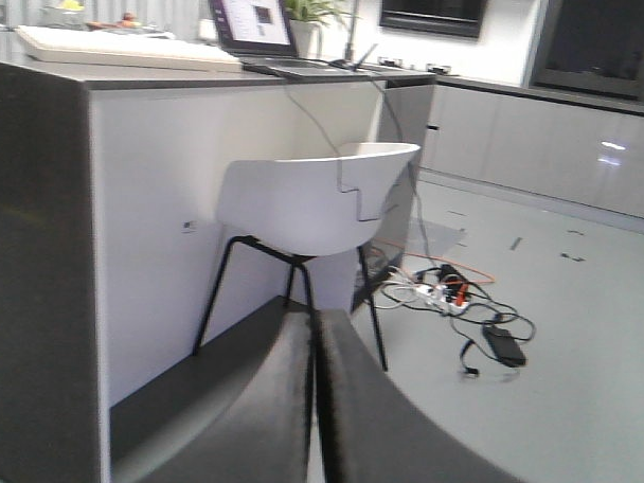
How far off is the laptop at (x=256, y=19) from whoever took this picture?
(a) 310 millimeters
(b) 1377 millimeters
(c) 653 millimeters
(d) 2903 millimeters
b
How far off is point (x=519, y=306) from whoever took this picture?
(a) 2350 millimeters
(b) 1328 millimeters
a
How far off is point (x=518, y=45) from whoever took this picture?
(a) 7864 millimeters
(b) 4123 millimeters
b
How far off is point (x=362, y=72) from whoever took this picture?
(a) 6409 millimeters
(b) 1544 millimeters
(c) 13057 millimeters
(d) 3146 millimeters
b
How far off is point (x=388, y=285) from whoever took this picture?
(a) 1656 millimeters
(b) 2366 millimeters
b
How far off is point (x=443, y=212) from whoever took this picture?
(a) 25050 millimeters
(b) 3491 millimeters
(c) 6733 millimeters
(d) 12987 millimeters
b
